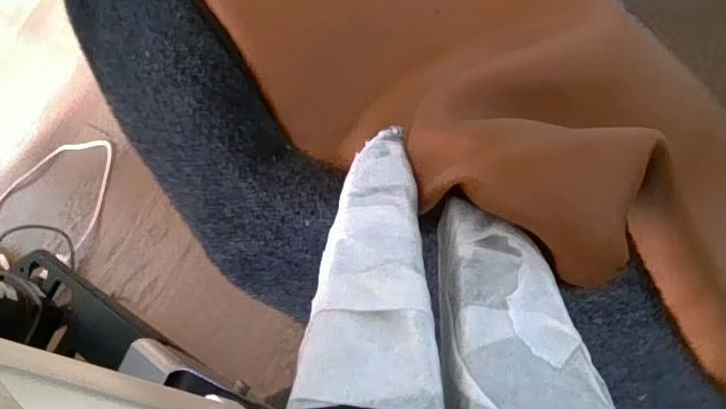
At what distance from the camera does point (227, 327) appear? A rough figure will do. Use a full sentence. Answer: In this image, the depth of point (227, 327) is roughly 114 cm.
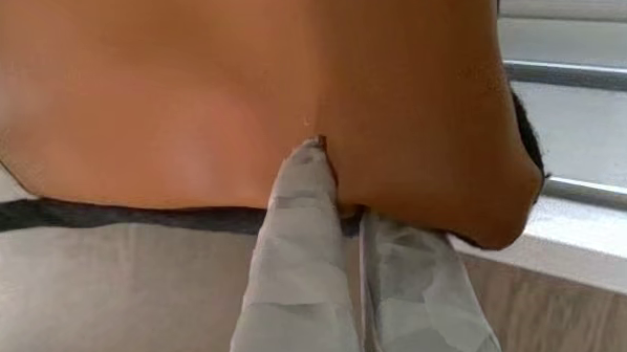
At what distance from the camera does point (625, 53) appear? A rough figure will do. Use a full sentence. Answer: In this image, the depth of point (625, 53) is roughly 23 cm.
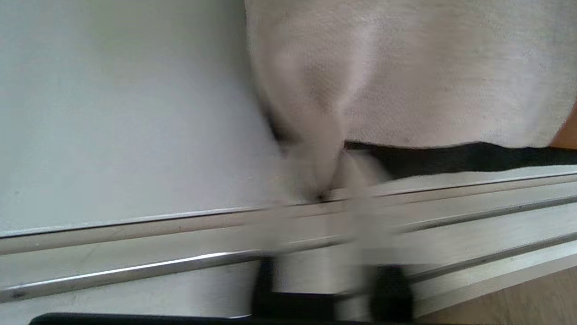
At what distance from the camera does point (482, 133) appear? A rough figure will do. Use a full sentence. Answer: In this image, the depth of point (482, 133) is roughly 16 cm.
